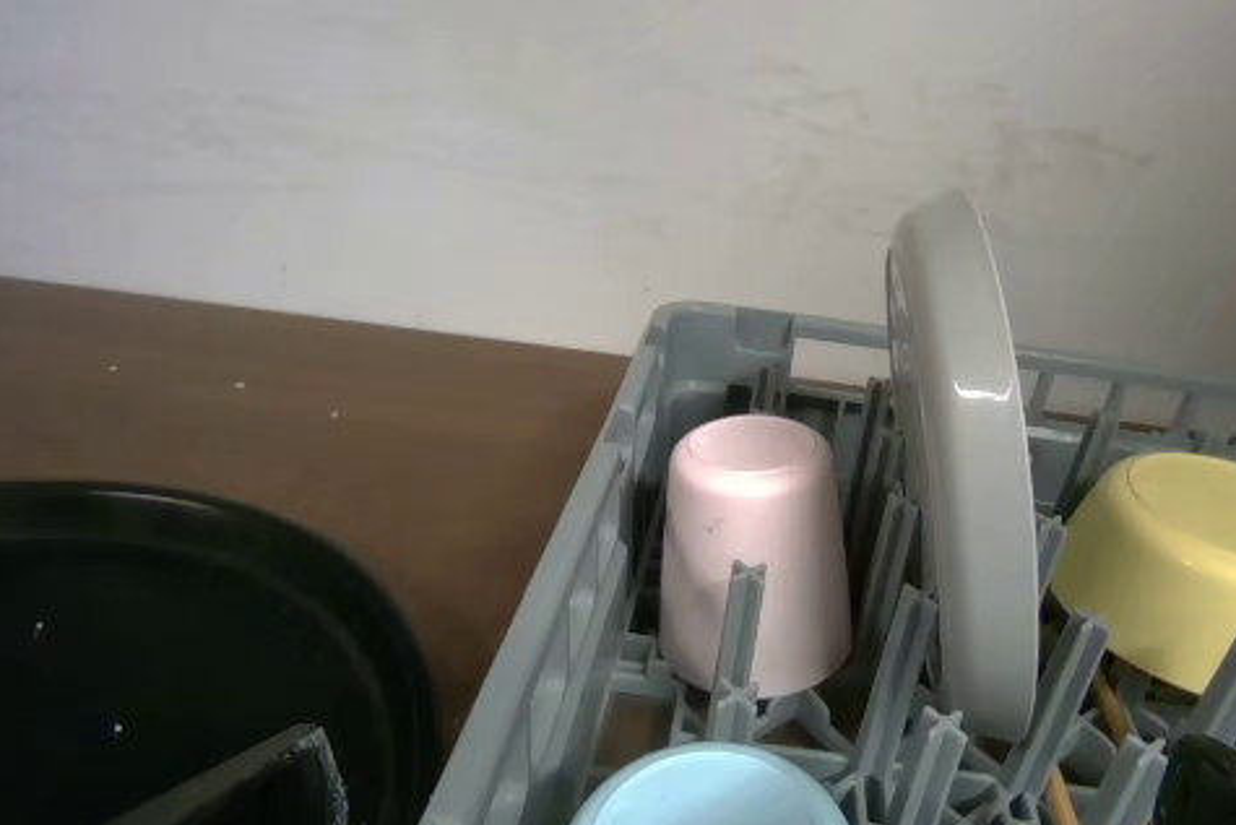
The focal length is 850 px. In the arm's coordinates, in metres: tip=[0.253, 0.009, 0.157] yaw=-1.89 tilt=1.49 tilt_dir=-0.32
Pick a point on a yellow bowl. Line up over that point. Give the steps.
Yellow bowl: at (1208, 555)
Spot straight below the gripper: below the image
Offset right in the image: about 0.170 m
Offset up in the image: about 0.174 m
Image right, in the arm's axes = (cos(yaw), sin(yaw)) = (cos(-1.89), sin(-1.89)) = (-0.314, -0.949)
Image up, in the arm's axes = (-sin(yaw), cos(yaw)) = (0.949, -0.314)
Move = offset right * image right + offset up * image up = 0.170 * (-0.314, -0.949) + 0.174 * (0.949, -0.314) = (0.112, -0.216) m
Target = tip + move = (0.253, 0.009) + (0.112, -0.216) = (0.365, -0.207) m
Distance to move = sqrt(0.112^2 + (-0.216)^2) = 0.243 m
Lined up before moving (within 0.02 m)? 0.243 >= 0.02, so no
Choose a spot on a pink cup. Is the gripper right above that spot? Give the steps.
Pink cup: at (753, 469)
Spot straight below the gripper: below the image
Offset right in the image: about 0.010 m
Offset up in the image: about 0.179 m
Image right, in the arm's axes = (cos(yaw), sin(yaw)) = (cos(-1.89), sin(-1.89)) = (-0.314, -0.949)
Image up, in the arm's axes = (-sin(yaw), cos(yaw)) = (0.949, -0.314)
Move = offset right * image right + offset up * image up = 0.010 * (-0.314, -0.949) + 0.179 * (0.949, -0.314) = (0.167, -0.066) m
Target = tip + move = (0.253, 0.009) + (0.167, -0.066) = (0.420, -0.057) m
Distance to move = sqrt(0.167^2 + (-0.066)^2) = 0.180 m
Lined up (within 0.02 m)? 0.180 >= 0.02, so no
